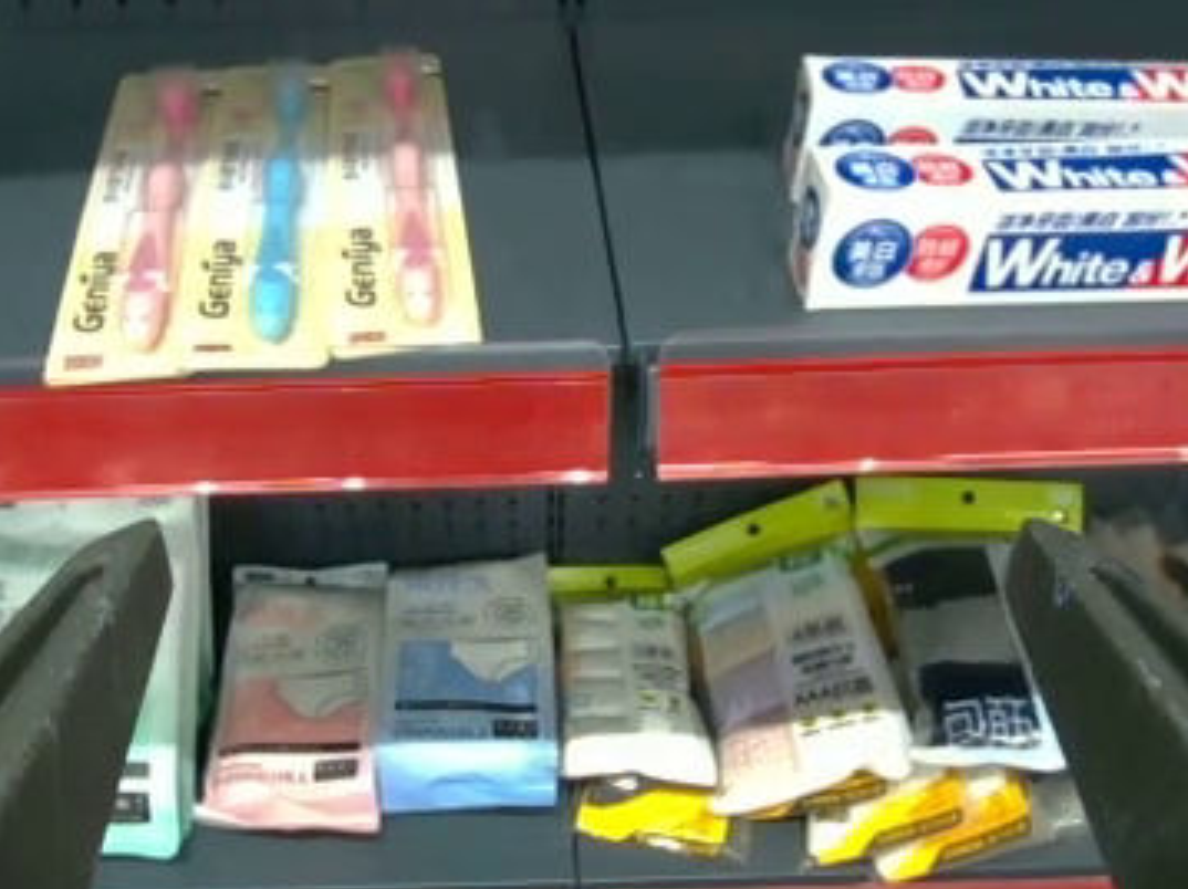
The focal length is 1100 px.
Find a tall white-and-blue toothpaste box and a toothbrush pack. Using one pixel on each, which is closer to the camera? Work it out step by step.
Tall white-and-blue toothpaste box: at (469, 748), depth ≈ 69.1 cm
Toothbrush pack: at (403, 263), depth ≈ 39.9 cm
Compare the depths: 39.9 < 69.1
Answer: toothbrush pack
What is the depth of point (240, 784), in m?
0.697
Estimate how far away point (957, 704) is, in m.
0.648
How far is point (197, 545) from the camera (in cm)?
70.6
